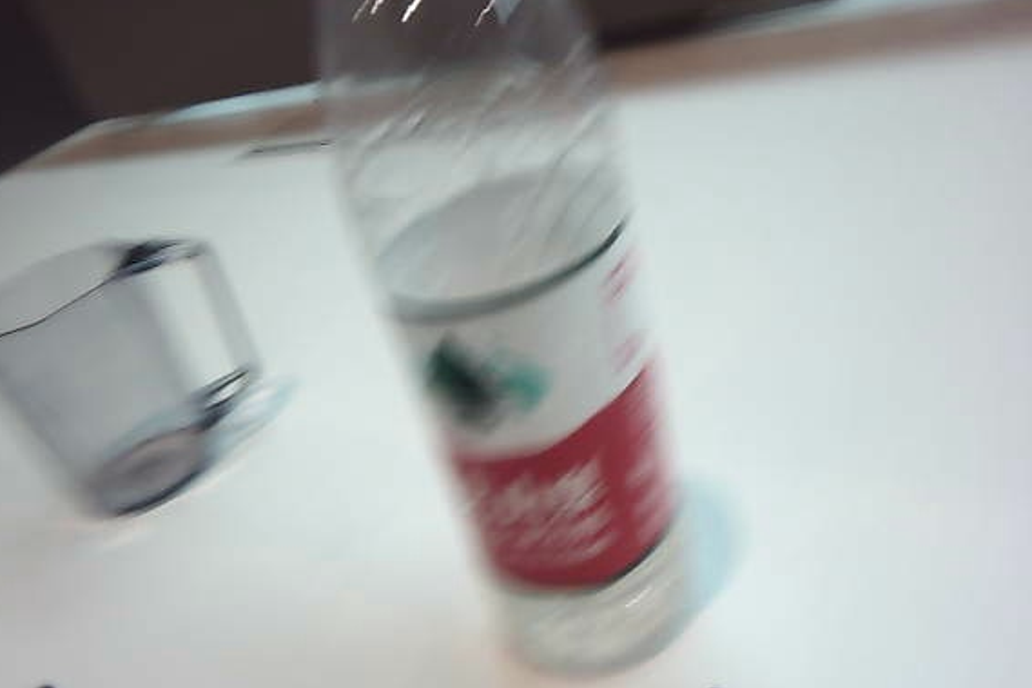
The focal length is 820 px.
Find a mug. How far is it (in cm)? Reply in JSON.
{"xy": [116, 374], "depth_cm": 34.6}
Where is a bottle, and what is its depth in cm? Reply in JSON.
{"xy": [525, 367], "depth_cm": 18.0}
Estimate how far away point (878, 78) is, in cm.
50.8
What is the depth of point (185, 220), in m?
0.721
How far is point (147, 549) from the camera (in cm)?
35.6
